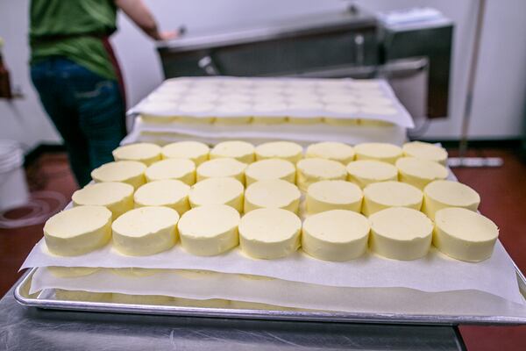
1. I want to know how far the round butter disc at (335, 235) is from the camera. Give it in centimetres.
84.8 centimetres
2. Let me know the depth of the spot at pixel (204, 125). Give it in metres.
1.193 metres
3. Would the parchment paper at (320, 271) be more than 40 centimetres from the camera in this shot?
yes
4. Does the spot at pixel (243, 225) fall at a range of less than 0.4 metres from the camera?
no
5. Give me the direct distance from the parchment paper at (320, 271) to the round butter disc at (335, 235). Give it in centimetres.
4.8 centimetres
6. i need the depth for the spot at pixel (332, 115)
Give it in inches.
46.2 inches
